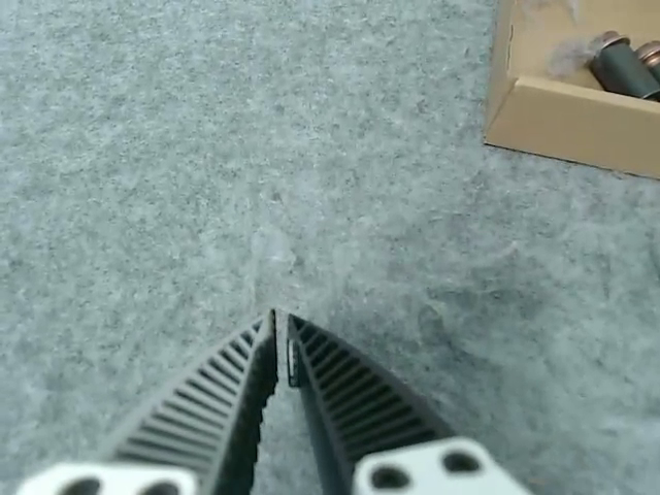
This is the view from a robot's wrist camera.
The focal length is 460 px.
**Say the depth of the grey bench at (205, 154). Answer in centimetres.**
around 23.1 centimetres

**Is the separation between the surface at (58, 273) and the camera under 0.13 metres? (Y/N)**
N

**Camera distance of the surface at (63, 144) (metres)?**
around 0.234 metres

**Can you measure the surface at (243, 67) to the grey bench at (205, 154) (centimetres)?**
around 5.8 centimetres

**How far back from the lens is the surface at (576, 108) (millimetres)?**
around 202 millimetres

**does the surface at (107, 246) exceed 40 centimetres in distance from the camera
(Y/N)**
N

